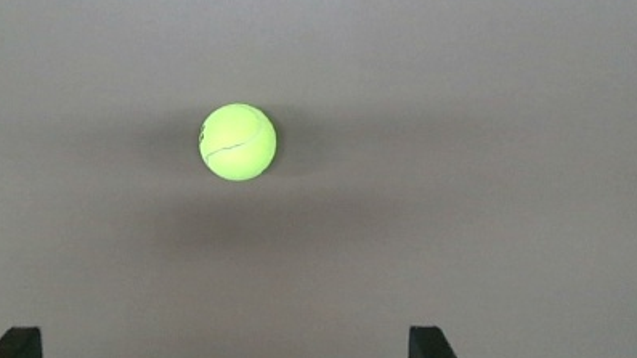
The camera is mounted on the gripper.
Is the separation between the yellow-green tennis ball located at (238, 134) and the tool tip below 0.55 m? Yes
